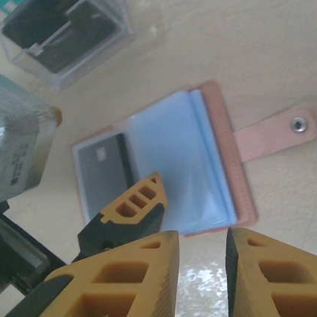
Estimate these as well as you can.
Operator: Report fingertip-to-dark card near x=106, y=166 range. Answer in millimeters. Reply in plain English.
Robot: The dark card near x=106, y=166 is located 182 mm from the end effector's fingertips.
